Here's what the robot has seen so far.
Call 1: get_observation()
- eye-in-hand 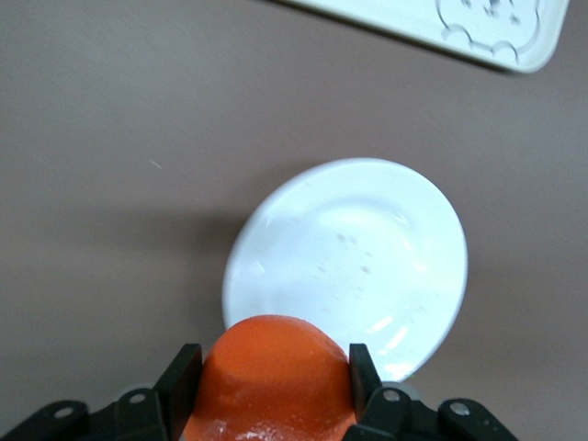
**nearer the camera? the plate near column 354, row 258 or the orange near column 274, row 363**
orange

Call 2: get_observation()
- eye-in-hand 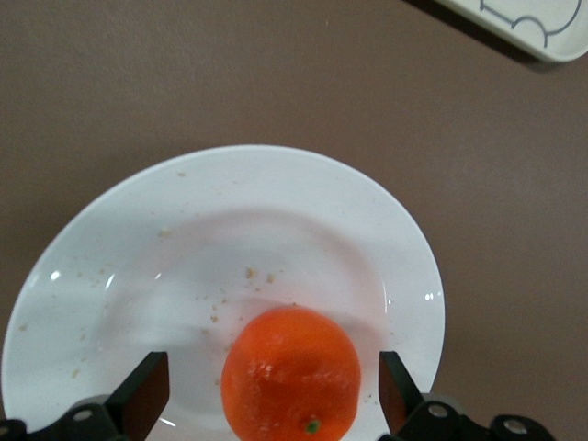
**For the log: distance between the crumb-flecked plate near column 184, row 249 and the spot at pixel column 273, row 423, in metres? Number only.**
0.094

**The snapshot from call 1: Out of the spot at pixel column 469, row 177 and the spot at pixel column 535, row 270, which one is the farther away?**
spot at pixel column 535, row 270

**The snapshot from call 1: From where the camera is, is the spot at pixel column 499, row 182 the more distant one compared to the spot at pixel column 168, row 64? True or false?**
true

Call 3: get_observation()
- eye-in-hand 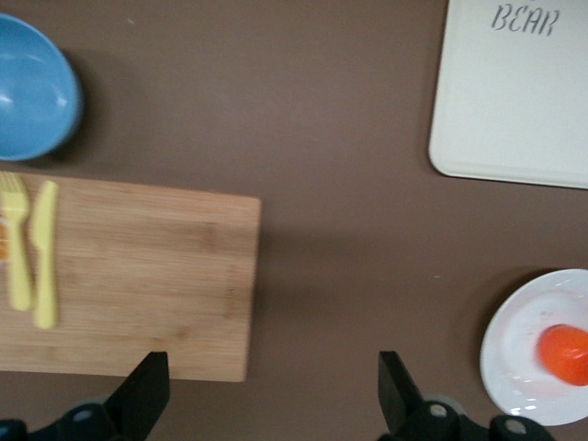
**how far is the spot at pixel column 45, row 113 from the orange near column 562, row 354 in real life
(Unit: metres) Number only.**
0.694

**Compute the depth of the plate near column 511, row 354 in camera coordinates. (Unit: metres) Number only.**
0.491

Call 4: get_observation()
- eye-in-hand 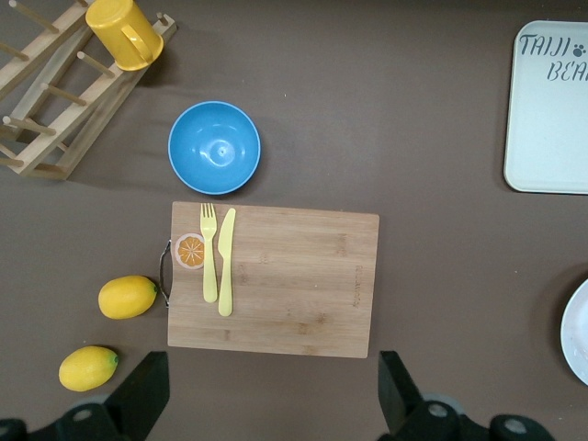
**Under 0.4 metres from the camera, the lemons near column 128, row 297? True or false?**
false

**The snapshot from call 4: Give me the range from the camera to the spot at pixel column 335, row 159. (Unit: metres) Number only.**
0.573

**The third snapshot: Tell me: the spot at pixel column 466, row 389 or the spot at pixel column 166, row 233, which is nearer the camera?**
spot at pixel column 166, row 233

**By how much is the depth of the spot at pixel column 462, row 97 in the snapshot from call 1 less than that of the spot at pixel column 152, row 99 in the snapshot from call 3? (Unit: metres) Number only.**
0.070

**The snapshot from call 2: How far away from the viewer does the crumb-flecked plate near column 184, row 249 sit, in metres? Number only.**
0.184

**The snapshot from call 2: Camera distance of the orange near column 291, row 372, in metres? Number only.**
0.164

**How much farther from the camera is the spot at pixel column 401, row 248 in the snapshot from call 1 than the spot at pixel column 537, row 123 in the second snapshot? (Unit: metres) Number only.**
0.098

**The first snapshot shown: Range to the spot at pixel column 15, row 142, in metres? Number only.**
0.239

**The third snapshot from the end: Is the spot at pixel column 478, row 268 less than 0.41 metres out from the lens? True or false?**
true

